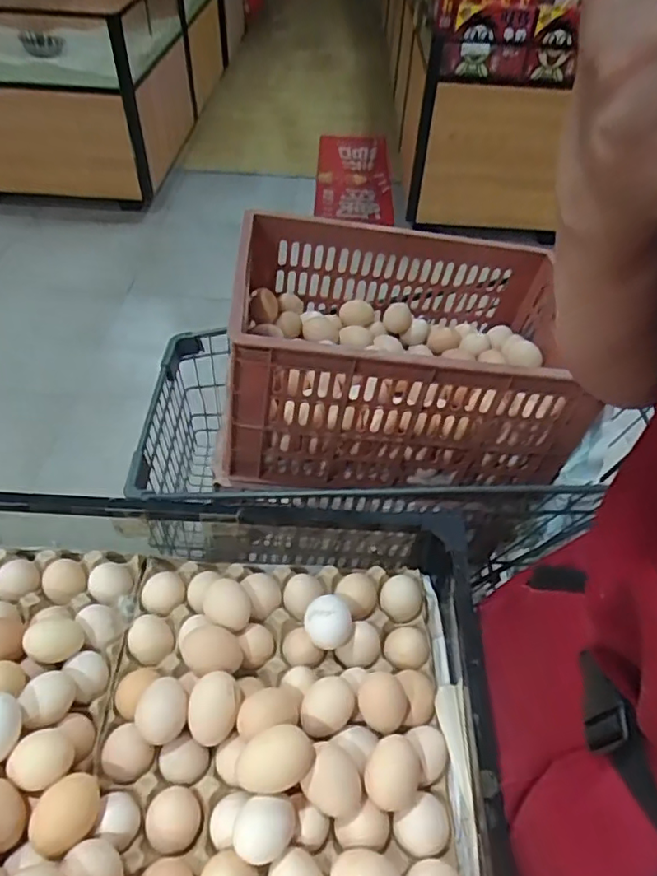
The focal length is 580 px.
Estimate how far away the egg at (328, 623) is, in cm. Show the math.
Edge pixels: (327, 594), (327, 651)
Physical size ≈ 5.5 cm
Size in the image = 651 - 594 = 57 px
Depth = focal length × physical size / size in the image = 580 × 5.5 / 57 = 56.0 cm
